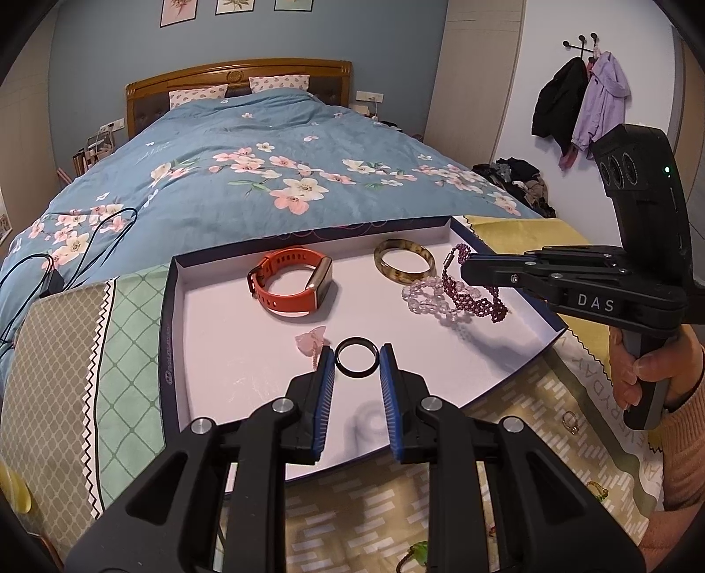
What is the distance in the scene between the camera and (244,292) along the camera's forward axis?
8.39 inches

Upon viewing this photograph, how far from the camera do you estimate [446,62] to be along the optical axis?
1.755 m

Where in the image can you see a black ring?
(357, 358)

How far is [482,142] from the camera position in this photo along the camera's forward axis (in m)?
1.758

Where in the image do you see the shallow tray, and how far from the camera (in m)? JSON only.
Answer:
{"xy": [174, 318], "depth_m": 0.167}

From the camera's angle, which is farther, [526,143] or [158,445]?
[526,143]

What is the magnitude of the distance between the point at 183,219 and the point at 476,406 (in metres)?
0.464

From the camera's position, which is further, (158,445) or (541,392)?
(541,392)

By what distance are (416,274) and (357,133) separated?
1.118 m

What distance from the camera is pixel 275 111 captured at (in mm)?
1332

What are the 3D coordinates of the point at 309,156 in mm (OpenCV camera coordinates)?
(-145, -400, 780)

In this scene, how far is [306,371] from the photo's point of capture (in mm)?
170

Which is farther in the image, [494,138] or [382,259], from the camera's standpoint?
[494,138]

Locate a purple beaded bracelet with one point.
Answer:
[477,296]

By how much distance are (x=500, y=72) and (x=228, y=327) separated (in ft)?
7.552

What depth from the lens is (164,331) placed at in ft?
0.467

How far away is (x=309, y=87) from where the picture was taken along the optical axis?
1.618m

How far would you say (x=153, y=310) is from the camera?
182 mm

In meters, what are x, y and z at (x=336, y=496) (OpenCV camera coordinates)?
(-0.010, 0.114, 0.113)
